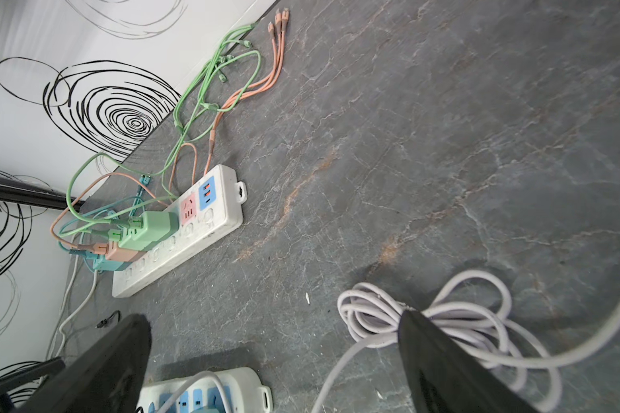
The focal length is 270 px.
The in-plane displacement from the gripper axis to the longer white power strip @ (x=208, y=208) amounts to 8.5 cm to the left and 10.0 cm down.
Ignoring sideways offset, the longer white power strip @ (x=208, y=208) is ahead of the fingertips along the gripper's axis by 22.0 cm.
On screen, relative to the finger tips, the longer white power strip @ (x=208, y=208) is higher.
